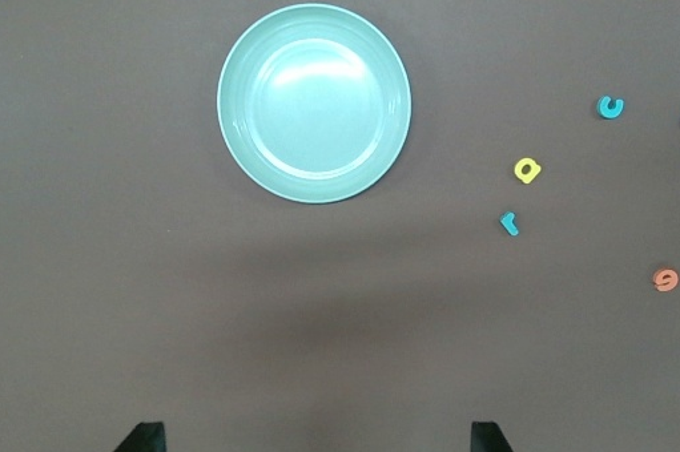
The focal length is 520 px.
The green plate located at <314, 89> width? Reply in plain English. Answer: Maybe 19.6 centimetres.
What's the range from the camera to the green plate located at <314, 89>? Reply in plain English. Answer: 53.6 centimetres from the camera.
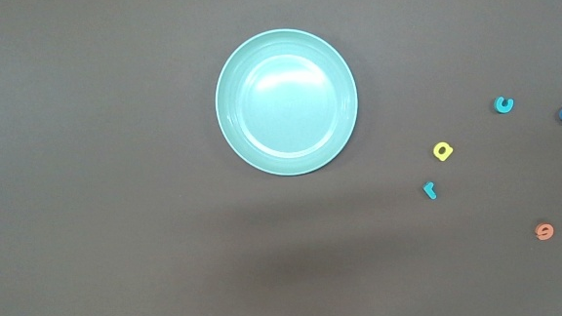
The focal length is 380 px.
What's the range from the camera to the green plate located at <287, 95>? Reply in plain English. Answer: 53.8 centimetres from the camera.
